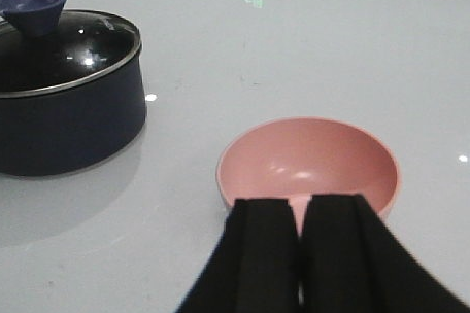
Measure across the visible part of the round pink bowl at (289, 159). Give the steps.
Real span ≈ 13.6 cm
Edge pixels: (218, 184), (395, 160)
Apparent span = √((395 - 218)² + (184 - 160)²) = 179 px
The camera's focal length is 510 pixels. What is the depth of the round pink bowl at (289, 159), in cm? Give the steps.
Depth = focal length · real span / apparent span = 510 · 13.6 / 179 = 38.7 cm
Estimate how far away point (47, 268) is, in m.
0.367
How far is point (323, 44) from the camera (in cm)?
68.5
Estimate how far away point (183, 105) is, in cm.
55.3
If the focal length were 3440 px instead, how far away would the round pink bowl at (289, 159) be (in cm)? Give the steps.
Depth = focal length · real span / apparent span = 3440 · 13.6 / 179 = 261.4 cm
